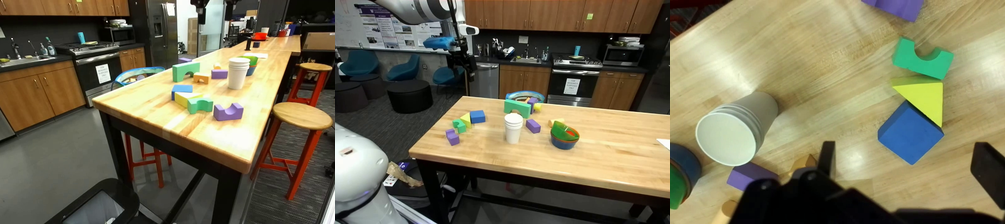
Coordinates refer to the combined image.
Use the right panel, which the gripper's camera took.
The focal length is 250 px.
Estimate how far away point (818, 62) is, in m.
0.391
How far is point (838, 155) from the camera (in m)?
0.462
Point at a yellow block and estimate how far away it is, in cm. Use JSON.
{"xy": [926, 97], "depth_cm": 36.4}
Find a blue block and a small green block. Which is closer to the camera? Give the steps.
Blue block: at (911, 134), depth ≈ 39.3 cm
Small green block: at (921, 67), depth ≈ 34.7 cm
Depths: 34.7 < 39.3
Closer to the camera: small green block
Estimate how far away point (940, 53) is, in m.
0.339
